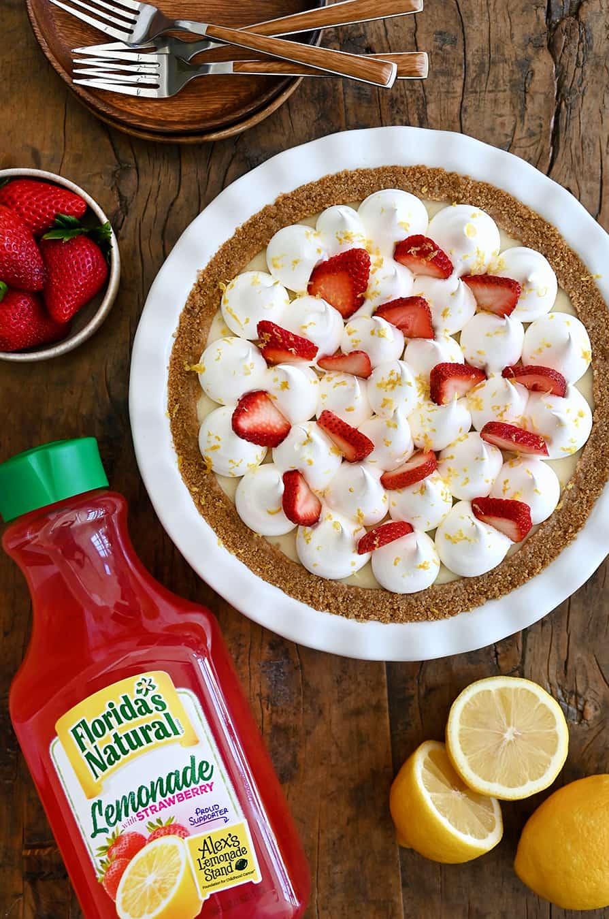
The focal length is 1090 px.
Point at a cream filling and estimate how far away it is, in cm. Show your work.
Pixel: (290, 538)
Opposite edges: (199, 422), (590, 383)
Size in pixels = √((590 − 199)² + (422 − 383)²) = 393 px
True size ≈ 19.7 cm
Depth = focal length × true size ÷ size in pixels = 1090 × 19.7 ÷ 393 = 54.6 cm
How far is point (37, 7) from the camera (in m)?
0.551
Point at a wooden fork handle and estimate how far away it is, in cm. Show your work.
Pixel: (304, 53)
Opposite edges: (175, 24), (394, 75)
Size in pixels = √((394 − 175)² + (75 − 24)²) = 225 px
True size ≈ 10.9 cm
Depth = focal length × true size ÷ size in pixels = 1090 × 10.9 ÷ 225 = 52.8 cm
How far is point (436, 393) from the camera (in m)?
0.528
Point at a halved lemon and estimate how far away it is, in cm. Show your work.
Pixel: (506, 737)
Opposite edges: (466, 688), (546, 787)
Size in pixels = √((546 − 466)² + (787 − 688)²) = 127 px
True size ≈ 6.4 cm
Depth = focal length × true size ÷ size in pixels = 1090 × 6.4 ÷ 127 = 54.9 cm
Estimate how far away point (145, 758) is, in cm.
50.6
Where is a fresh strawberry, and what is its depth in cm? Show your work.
Pixel: (341, 280)
Opposite edges: (327, 302), (364, 249)
Size in pixels = √((364 − 327)² + (302 − 249)²) = 65 px
True size ≈ 3.2 cm
Depth = focal length × true size ÷ size in pixels = 1090 × 3.2 ÷ 65 = 53.7 cm
